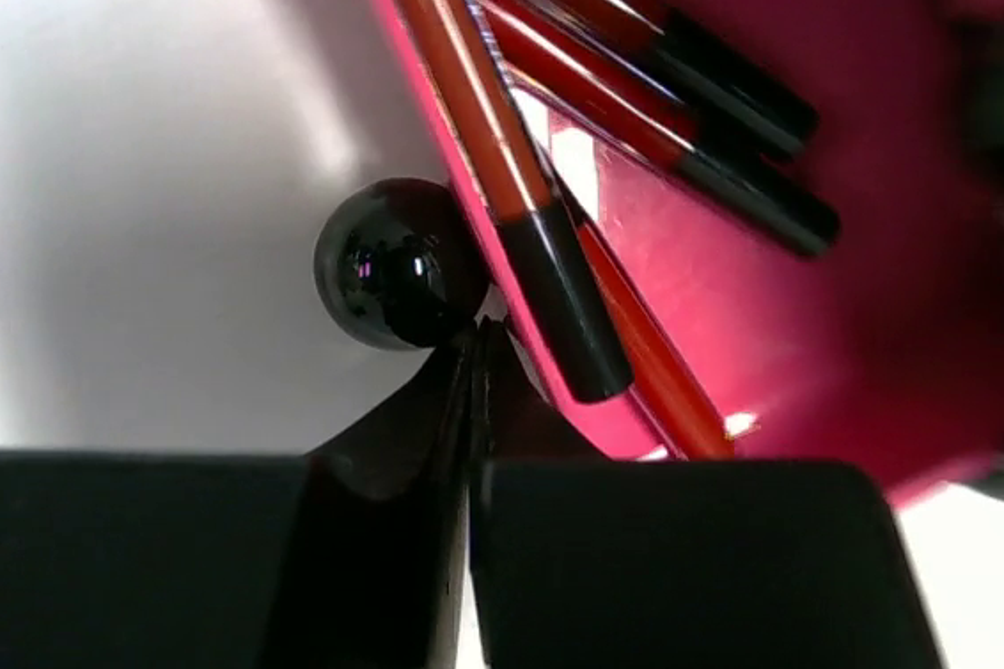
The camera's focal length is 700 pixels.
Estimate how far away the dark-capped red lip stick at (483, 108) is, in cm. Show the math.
Real size ≈ 1.0 cm
Edge pixels: (451, 123), (509, 97)
Size in the image = sqrt((509 - 451)^2 + (123 - 97)^2) = 64 px
Depth = focal length * real size / size in the image = 700 * 1.0 / 64 = 10.9 cm
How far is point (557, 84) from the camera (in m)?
0.14
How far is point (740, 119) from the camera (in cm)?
14.3
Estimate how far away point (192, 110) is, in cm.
13.1
